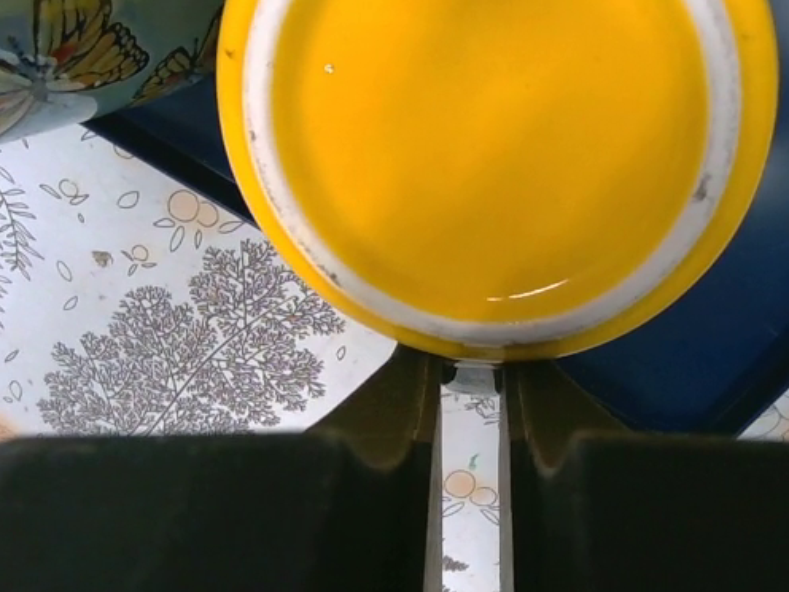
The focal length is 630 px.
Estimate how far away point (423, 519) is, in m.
0.078
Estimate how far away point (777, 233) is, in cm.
17.4
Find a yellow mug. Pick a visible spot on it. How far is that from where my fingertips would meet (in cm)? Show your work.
Where the fingertips would meet: at (478, 326), depth ≈ 14.9 cm
Yellow mug: at (500, 64), depth ≈ 8.6 cm
Ahead = object depth − fingertip depth = 8.6 − 14.9 = -6.3 cm
Right of the fingertips ≈ 0.4 cm
Down from the fingertips ≈ -4.4 cm
Distance = √(ahead² + right² + down²) = √((-6.3)² + 0.4² + (-4.4)²) = 7.7 cm
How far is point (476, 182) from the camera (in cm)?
9.1
